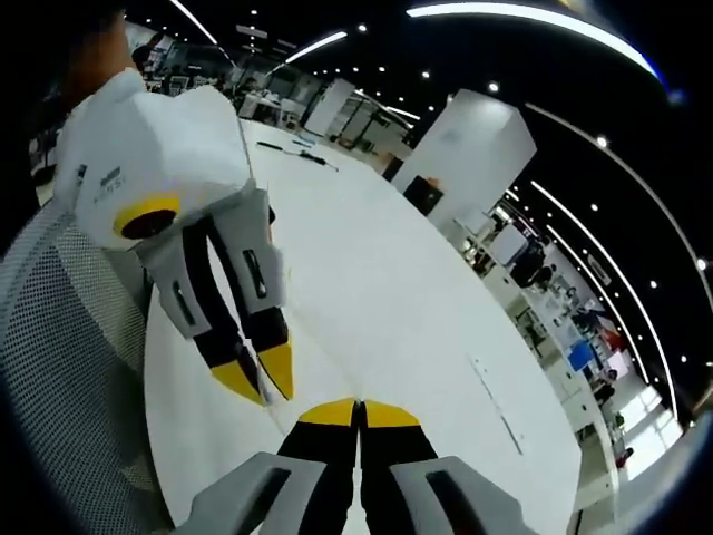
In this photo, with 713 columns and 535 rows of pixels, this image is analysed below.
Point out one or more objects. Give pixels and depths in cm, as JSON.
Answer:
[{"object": "table", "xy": [368, 279], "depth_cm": 47.8}, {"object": "thin strip", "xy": [496, 405], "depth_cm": 40.4}]

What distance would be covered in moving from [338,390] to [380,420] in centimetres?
19.3

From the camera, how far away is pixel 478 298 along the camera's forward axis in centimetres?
82.2

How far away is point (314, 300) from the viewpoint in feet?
1.160

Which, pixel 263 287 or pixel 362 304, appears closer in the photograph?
pixel 263 287

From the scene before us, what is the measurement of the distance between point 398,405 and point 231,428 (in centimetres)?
21.6

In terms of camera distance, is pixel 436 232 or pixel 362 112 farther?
pixel 362 112

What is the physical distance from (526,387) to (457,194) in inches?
83.89

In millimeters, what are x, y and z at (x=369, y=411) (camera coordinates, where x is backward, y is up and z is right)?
(-94, -57, 5)

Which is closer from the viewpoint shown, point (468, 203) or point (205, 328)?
point (205, 328)

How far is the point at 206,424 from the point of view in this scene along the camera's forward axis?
154mm

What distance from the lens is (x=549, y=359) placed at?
5.617ft

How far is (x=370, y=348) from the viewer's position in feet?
1.130

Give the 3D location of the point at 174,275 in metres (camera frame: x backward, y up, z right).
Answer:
(-0.098, 0.005, -0.098)

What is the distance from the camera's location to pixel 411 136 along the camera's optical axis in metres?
2.826

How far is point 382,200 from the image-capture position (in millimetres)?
1053

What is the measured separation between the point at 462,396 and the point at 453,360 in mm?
84

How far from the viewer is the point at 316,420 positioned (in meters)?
0.083
